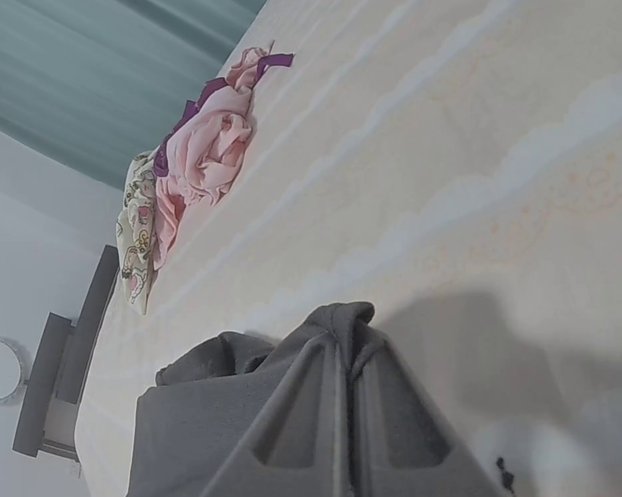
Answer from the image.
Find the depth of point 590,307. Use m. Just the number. 0.068
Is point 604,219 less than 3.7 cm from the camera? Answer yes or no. no
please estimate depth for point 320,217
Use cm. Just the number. 18.7
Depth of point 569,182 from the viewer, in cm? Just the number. 7.8
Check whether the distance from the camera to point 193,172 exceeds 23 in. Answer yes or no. no
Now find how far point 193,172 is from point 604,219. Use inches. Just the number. 15.0
